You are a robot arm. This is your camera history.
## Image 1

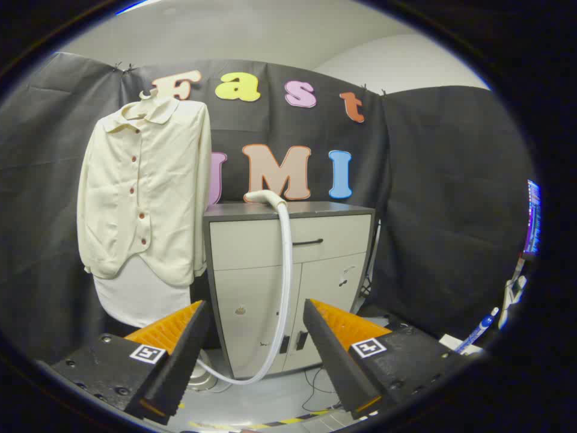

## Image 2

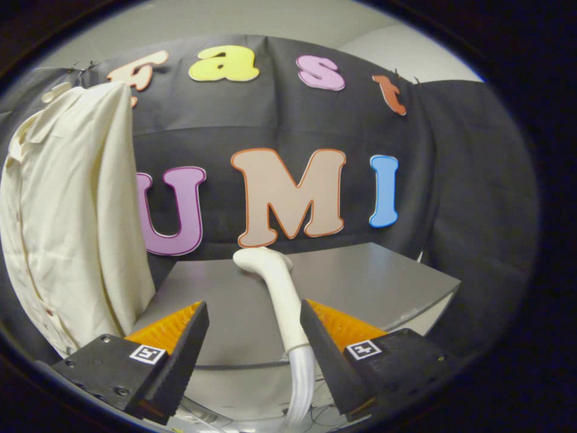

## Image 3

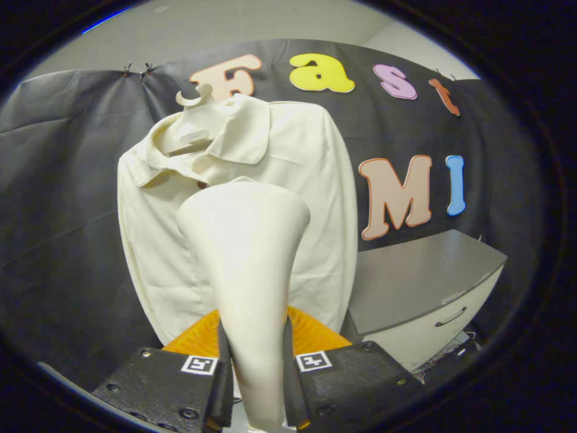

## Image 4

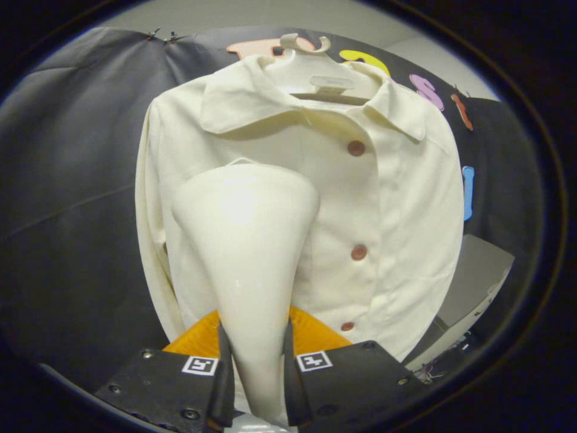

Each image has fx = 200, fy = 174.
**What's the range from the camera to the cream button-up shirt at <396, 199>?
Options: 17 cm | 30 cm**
17 cm

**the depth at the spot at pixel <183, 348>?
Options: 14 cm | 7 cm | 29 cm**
7 cm

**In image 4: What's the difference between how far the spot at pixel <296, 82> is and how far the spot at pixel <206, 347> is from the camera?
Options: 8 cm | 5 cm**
8 cm

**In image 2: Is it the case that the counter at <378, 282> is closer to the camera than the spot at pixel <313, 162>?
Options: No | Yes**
Yes

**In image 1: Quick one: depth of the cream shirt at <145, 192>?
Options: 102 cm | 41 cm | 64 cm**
41 cm

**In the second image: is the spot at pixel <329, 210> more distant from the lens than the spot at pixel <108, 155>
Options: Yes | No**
Yes

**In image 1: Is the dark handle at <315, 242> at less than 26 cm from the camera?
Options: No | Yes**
No

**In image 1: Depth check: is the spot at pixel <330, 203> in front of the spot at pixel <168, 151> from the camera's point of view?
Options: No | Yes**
No

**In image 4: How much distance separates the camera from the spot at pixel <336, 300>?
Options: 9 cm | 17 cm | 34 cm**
17 cm

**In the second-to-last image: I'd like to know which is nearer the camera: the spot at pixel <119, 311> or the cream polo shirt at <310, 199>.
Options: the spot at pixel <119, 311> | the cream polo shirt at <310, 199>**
the cream polo shirt at <310, 199>

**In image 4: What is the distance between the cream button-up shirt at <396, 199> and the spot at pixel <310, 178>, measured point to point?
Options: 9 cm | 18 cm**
9 cm

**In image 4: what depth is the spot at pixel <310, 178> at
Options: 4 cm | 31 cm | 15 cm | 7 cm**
15 cm

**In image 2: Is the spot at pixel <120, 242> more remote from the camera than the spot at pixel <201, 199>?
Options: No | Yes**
No

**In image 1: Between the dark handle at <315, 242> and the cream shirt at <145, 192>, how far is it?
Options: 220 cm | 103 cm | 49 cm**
49 cm

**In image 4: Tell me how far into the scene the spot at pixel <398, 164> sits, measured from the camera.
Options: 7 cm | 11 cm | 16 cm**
16 cm

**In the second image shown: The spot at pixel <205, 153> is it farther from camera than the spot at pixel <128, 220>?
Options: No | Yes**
Yes

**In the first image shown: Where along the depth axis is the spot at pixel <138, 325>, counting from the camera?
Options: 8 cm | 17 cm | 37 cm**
37 cm

